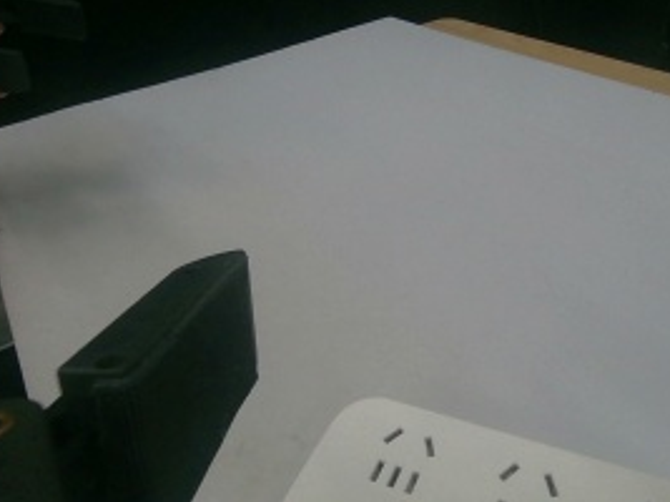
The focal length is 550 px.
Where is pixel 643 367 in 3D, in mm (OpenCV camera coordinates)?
(140, 53, 231)

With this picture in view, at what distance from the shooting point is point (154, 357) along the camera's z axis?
68 millimetres

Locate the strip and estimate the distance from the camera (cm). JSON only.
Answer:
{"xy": [535, 490], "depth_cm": 16.6}

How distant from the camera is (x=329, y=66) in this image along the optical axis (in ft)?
2.009

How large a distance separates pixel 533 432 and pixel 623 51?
6.828 feet

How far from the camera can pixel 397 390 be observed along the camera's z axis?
0.807ft

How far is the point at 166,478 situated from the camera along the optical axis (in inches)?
2.70

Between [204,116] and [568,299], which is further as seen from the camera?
[204,116]

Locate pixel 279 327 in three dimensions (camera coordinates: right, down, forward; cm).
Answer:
(-2.7, 4.0, 29.1)

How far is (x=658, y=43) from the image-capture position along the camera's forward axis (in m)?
1.894

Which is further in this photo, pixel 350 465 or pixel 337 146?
pixel 337 146

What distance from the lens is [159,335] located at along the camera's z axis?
71 mm

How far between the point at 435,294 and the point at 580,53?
446mm

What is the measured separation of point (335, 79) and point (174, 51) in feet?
2.017

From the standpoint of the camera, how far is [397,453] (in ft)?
0.612

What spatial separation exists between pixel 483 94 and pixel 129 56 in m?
0.765

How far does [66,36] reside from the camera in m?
0.415

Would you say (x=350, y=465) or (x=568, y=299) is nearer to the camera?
(x=350, y=465)
